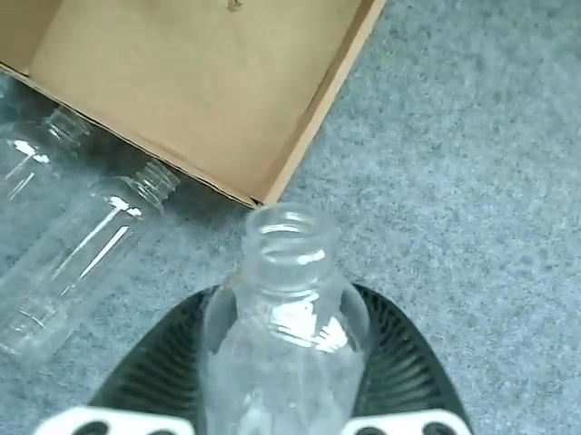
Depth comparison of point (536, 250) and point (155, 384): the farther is point (536, 250).
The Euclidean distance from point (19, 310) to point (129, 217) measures 76 millimeters.
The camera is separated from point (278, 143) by 237 millimeters.
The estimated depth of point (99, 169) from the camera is 224 millimeters.
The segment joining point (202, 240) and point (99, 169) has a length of 67 millimeters.
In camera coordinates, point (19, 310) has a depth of 221 millimeters.
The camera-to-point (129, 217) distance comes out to 227 millimeters.
